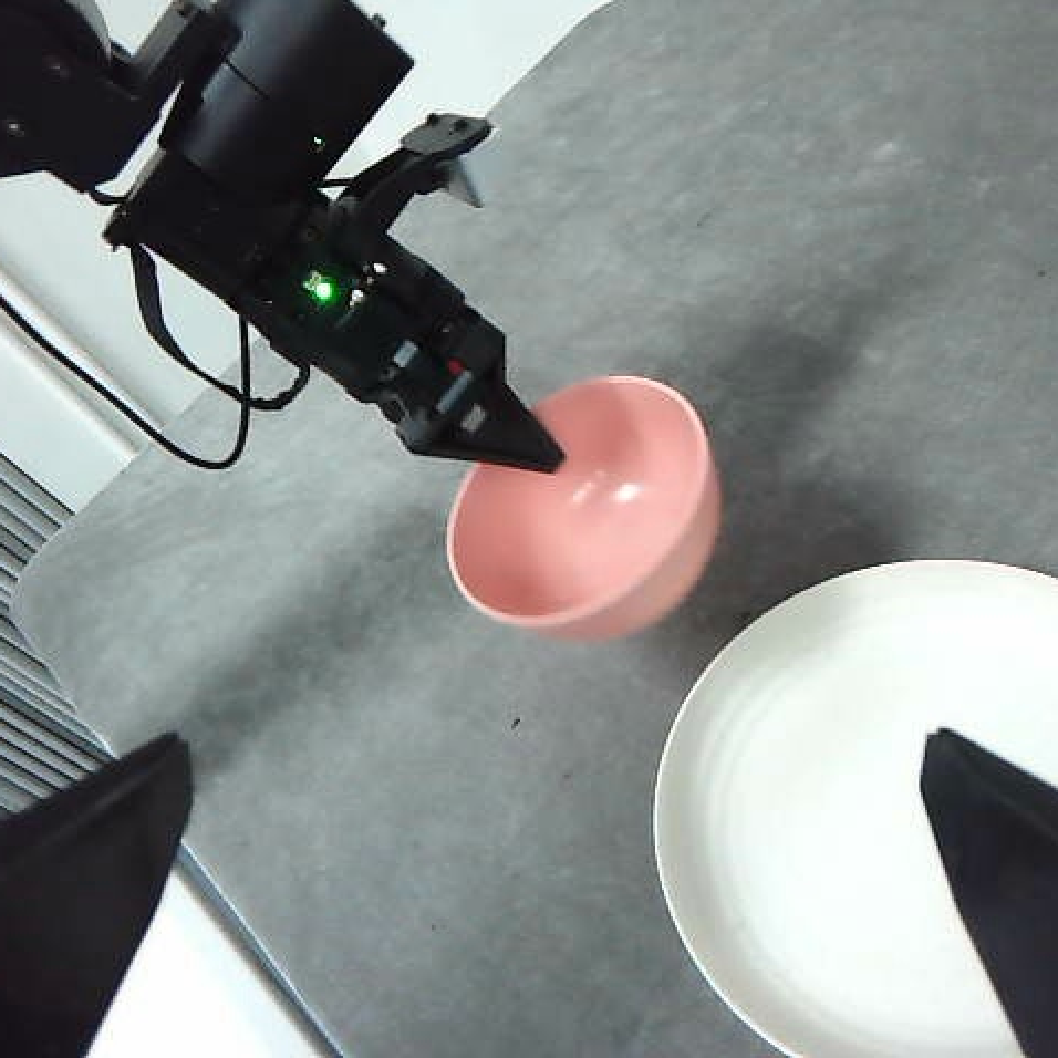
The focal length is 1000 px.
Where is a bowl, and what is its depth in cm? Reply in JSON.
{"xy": [596, 536], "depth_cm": 46.1}
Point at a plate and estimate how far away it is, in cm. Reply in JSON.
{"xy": [826, 804], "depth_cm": 38.7}
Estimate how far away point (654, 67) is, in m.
0.84
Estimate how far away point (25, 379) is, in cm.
134.9
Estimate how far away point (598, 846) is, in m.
0.42
